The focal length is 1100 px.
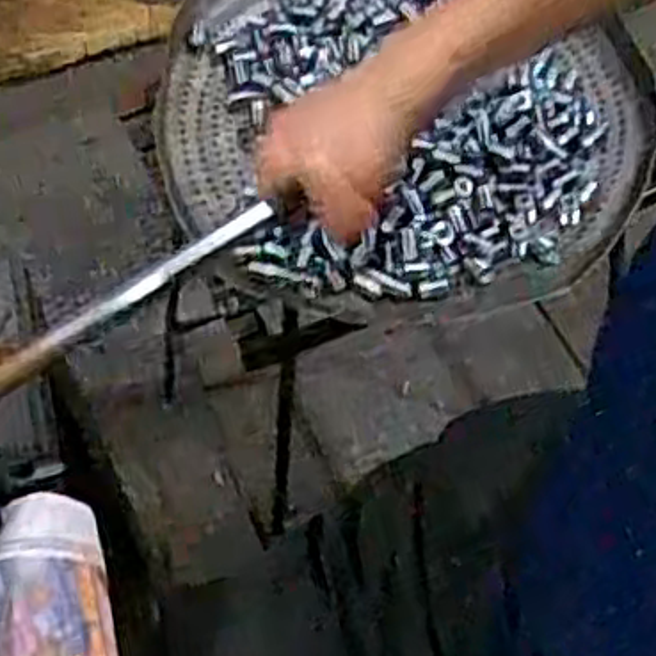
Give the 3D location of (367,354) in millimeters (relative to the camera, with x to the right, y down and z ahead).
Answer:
(28, 19, 775)

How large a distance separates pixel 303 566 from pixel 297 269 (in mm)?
237

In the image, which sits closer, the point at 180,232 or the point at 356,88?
the point at 356,88

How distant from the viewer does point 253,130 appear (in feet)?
2.811

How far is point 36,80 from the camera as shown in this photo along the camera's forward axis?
6.042 feet

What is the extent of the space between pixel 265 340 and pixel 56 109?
1.167 metres

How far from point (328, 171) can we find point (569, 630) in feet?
0.876

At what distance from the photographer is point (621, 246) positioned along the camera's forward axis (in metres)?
0.783

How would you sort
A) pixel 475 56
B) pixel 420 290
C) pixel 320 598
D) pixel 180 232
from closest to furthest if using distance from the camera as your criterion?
pixel 475 56 < pixel 320 598 < pixel 420 290 < pixel 180 232

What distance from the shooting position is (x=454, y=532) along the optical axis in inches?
24.04

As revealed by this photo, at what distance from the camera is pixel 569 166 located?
2.700ft

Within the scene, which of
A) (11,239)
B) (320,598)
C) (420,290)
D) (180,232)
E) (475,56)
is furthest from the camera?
(11,239)

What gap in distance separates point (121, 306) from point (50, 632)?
0.573 feet

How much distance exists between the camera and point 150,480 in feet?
4.378

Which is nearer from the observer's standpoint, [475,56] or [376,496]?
[475,56]

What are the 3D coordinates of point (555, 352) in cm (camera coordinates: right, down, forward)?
(16.2, 1.8, 78.0)

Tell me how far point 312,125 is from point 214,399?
28.8cm

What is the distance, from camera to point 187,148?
856 mm

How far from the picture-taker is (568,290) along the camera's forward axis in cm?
77.1

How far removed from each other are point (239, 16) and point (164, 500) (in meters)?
0.675

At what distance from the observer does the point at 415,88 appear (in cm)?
54.0

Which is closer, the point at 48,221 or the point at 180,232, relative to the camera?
the point at 180,232

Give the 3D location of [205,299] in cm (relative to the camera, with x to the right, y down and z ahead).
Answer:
(-8.7, -2.0, 78.5)
